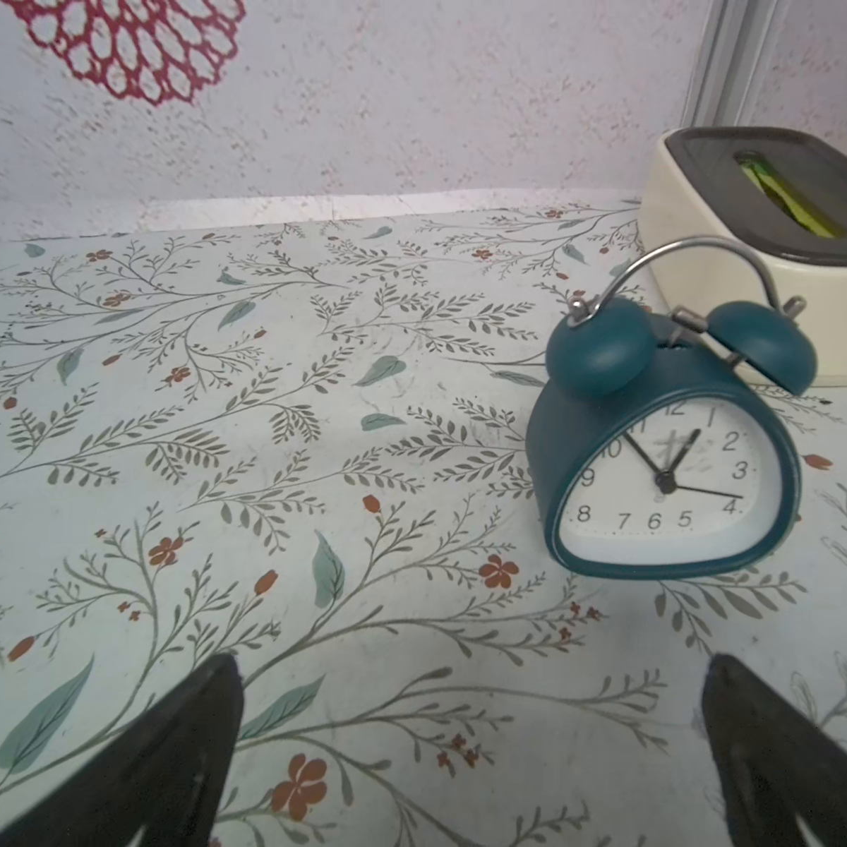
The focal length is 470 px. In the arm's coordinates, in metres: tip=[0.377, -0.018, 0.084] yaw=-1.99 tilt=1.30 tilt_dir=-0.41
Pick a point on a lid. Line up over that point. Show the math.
Lid: pixel (797, 201)
Spot straight below the gripper: (482, 785)
Error right in the image ≈ 0.187 m
Error up in the image ≈ 0.250 m
Image right, in the arm's axes = (cos(yaw), sin(yaw)) = (cos(-1.99), sin(-1.99)) = (-0.407, -0.913)
Image up, in the arm's axes = (-sin(yaw), cos(yaw)) = (0.913, -0.407)
Move = error right · image right + error up · image up = 0.187 · (-0.407, -0.913) + 0.250 · (0.913, -0.407) = (0.152, -0.272) m
Target = tip + move = (0.377, -0.018) + (0.152, -0.272) = (0.529, -0.290) m
Length of the move = √(0.152² + (-0.272)²) = 0.312 m
Lined up already (within 0.02 m)? 0.312 ≥ 0.02, so no
